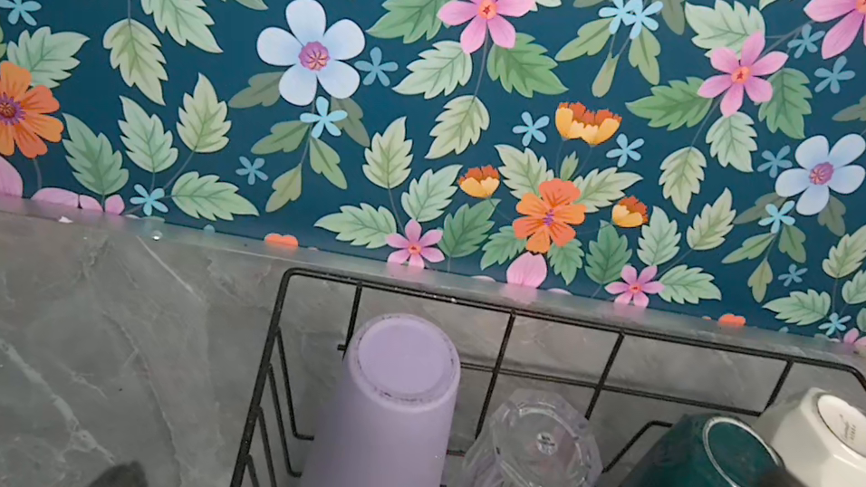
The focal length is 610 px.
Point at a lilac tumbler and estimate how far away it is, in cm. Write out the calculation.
Pixel: (372, 471)
Edges: (317, 432), (444, 459)
Size in pixels = √((444 − 317)² + (459 − 432)²) = 130 px
True size ≈ 7.0 cm
Distance from the camera = focal length × true size / size in pixels = 610 × 7.0 / 130 = 32.8 cm
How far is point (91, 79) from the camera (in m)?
0.510
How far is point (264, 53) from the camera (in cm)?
50.8
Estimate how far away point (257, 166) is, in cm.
56.0
